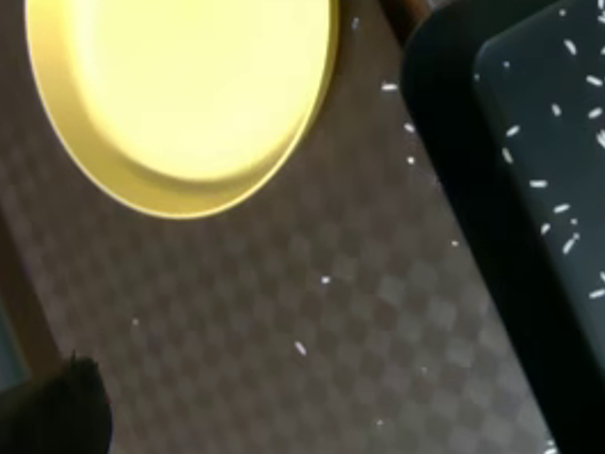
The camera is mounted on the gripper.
Taking depth into account, the spot at pixel <58, 188> and the spot at pixel <277, 153> are 6.2 in apart.
The segment joining the spot at pixel <128, 163> and the spot at pixel <466, 242> has a length of 7.6 in.
Seen from the camera, the spot at pixel <466, 247> lies further off than the spot at pixel <10, 416> by about 8.2 in.
As for the spot at pixel <503, 92> and the spot at pixel <277, 153>, the farther away is the spot at pixel <277, 153>.
Seen from the camera, the spot at pixel <128, 163> lies at a depth of 15.5 in.
Measured from the camera, the spot at pixel <466, 242> is 10.6 in away.
The estimated distance from the spot at pixel <466, 247> to the spot at pixel <10, 416> is 9.1 in.
The photo places the spot at pixel <58, 188> at a depth of 17.4 in.
